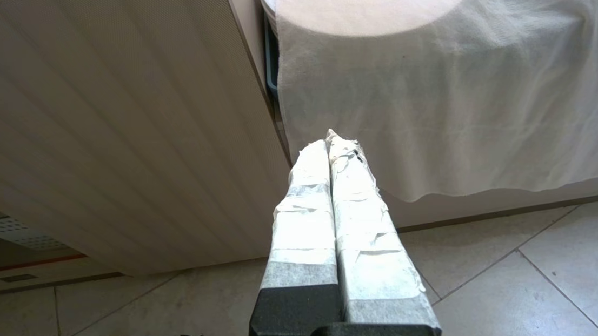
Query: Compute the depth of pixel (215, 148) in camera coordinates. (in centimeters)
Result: The distance between the lens and pixel (215, 148) is 41 cm.
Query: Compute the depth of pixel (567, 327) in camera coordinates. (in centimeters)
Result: The distance between the lens and pixel (567, 327) is 58 cm.
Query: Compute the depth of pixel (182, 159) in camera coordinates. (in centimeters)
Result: The distance between the lens and pixel (182, 159) is 42 cm.
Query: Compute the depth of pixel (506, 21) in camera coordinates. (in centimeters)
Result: The distance between the lens and pixel (506, 21) is 36 cm.
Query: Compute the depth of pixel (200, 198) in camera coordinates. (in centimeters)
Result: The distance between the lens and pixel (200, 198) is 50 cm.
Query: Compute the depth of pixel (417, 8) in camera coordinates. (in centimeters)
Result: The distance between the lens and pixel (417, 8) is 35 cm.
